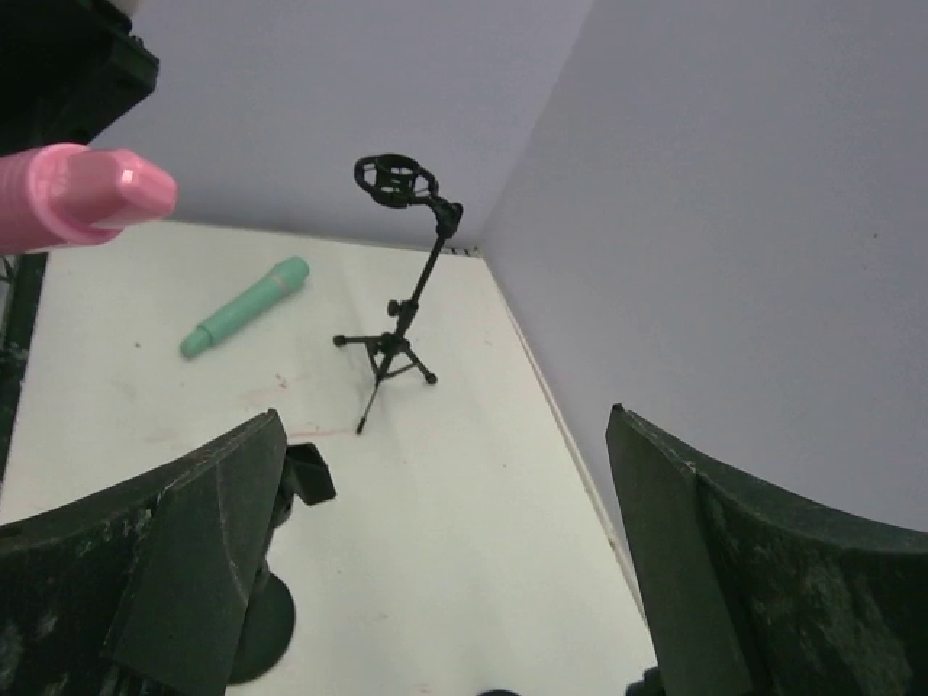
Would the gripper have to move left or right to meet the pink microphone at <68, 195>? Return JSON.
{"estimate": "left"}
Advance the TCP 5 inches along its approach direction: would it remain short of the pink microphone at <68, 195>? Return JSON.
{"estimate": false}
